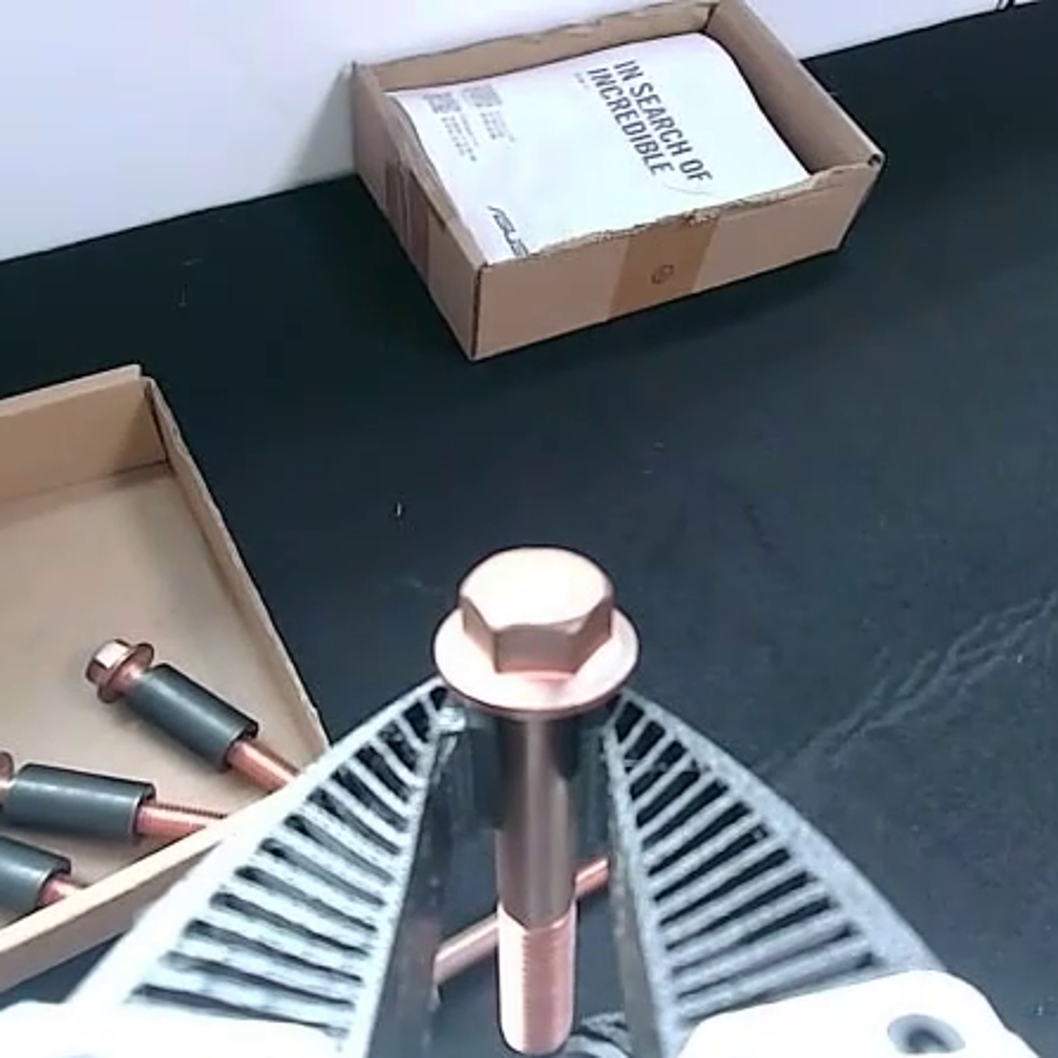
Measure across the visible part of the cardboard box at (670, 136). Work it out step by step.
Actual size: about 20.1 cm
Endpoints: (390, 221), (823, 90)
Apparent size = sqrt((823 - 390)^2 + (221 - 90)^2) = 452 px
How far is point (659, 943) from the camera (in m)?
0.087
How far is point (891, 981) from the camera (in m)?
0.079
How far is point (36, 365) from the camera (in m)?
0.384
